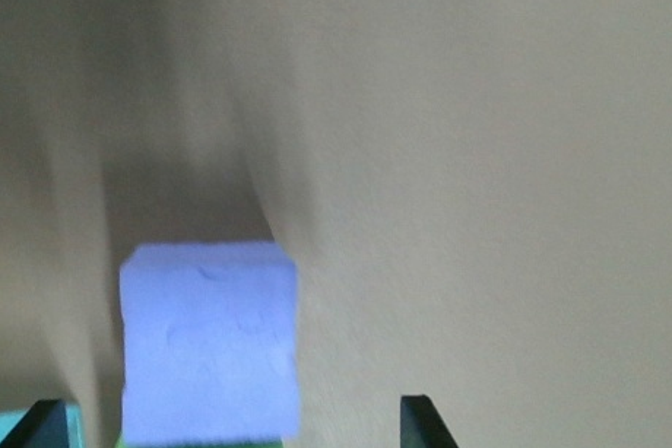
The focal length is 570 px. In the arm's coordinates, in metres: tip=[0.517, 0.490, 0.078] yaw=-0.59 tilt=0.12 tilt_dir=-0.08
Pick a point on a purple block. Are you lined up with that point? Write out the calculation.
Purple block: pixel (208, 308)
Where the gripper would land: (233, 389)
Gap right in the image ≈ -0.006 m
Gap up in the image ≈ 0.026 m
Image right, in the arm's axes = (cos(yaw), sin(yaw)) = (cos(-0.59), sin(-0.59)) = (0.831, -0.556)
Image up, in the arm's axes = (-sin(yaw), cos(yaw)) = (0.556, 0.831)
Move = gap right × image right + gap up × image up = -0.006 × (0.831, -0.556) + 0.026 × (0.556, 0.831) = (0.009, 0.025) m
Goal = tip + move = (0.517, 0.490) + (0.009, 0.025) = (0.526, 0.515) m
Distance to move = √(0.009² + 0.025²) = 0.027 m
Lined up (within 0.02 m)? 0.027 ≥ 0.02, so no
